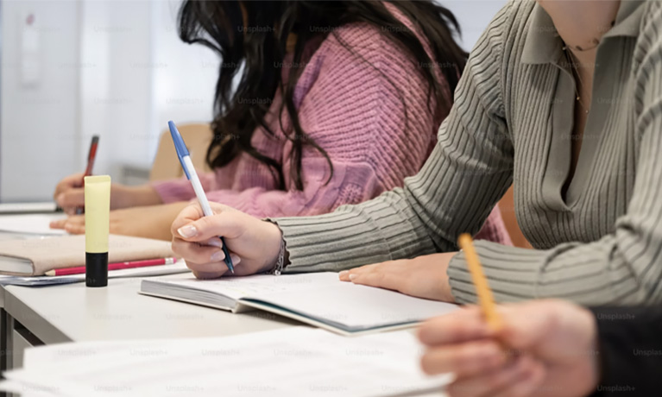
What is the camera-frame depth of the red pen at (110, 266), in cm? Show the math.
Opposite edges: (44, 274), (177, 260)
True size across the view ≈ 19.7 cm
Size in the image = √((177 - 44)² + (274 - 260)²) = 134 px
Focal length ≈ 700 px
Depth = focal length × true size / size in the image = 700 × 19.7 / 134 = 102.9 cm
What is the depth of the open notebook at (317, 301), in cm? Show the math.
Opposite edges: (140, 289), (456, 309)
True size across the view ≈ 34.9 cm
Size in the image = √((456 - 140)² + (309 - 289)²) = 317 px
Depth = focal length × true size / size in the image = 700 × 34.9 / 317 = 77.1 cm
